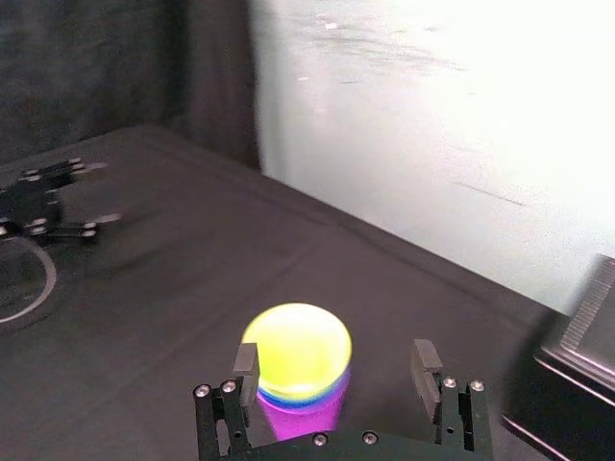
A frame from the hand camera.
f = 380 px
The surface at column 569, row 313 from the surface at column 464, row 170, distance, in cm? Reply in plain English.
The distance is about 44.6 cm.

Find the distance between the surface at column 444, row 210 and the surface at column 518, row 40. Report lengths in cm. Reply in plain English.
Best guess: 30.5 cm.

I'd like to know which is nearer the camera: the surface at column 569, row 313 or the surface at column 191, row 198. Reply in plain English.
The surface at column 569, row 313 is closer.

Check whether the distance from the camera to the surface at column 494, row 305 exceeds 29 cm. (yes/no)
yes

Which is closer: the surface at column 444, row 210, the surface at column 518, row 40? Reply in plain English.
The surface at column 518, row 40, I think.

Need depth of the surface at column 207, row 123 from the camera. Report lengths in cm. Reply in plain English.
Somewhere near 90.1 cm.

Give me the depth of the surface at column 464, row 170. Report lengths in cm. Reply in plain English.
65.6 cm or so.

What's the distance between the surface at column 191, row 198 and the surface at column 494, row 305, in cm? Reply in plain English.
~43.5 cm

